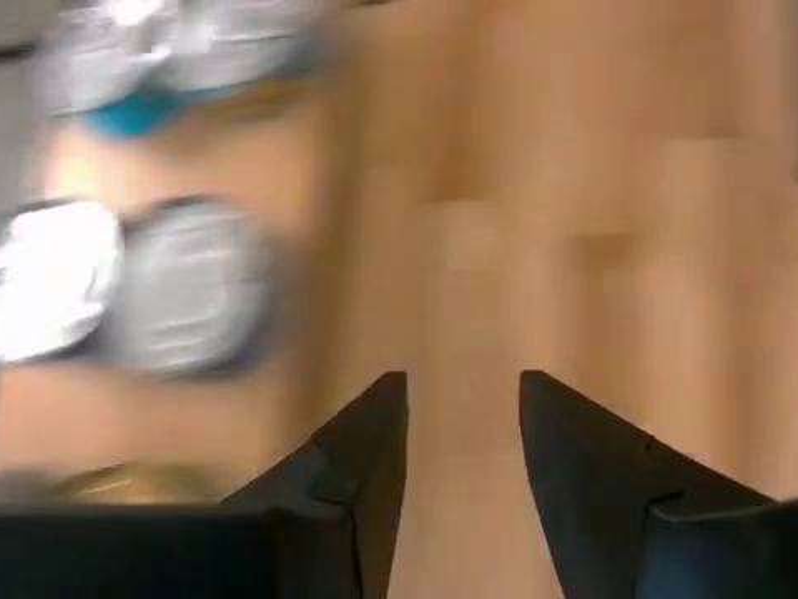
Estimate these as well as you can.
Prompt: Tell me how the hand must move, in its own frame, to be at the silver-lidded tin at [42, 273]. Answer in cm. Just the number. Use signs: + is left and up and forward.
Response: (19.9, -2.1, 15.8)

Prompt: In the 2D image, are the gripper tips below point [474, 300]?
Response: Yes.

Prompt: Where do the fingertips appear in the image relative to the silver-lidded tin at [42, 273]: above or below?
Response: Below.

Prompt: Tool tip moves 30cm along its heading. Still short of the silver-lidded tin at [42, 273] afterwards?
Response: No.

